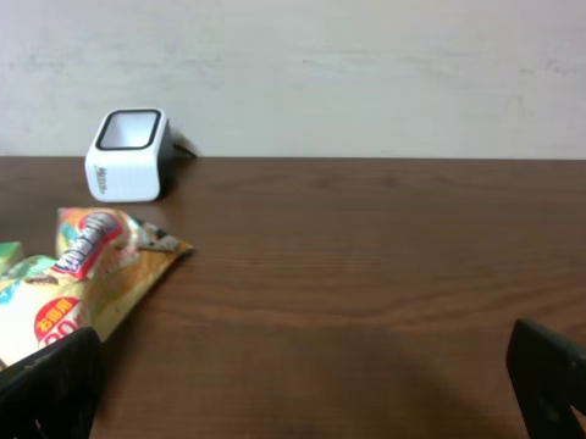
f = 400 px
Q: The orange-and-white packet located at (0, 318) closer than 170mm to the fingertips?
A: No.
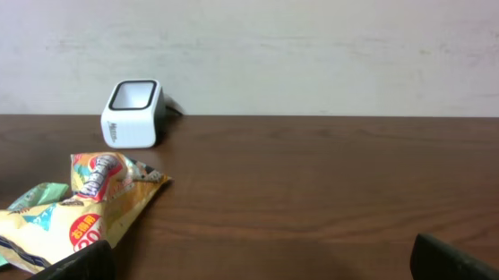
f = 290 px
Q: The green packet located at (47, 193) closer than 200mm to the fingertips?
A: No.
